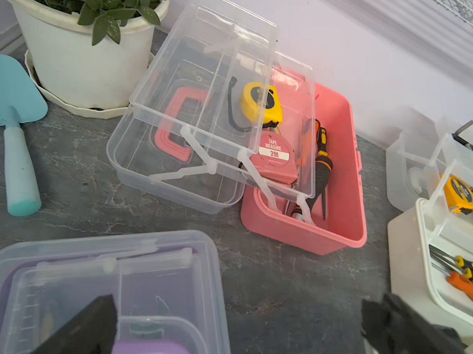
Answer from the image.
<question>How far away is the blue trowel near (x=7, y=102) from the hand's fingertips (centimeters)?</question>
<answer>37.4</answer>
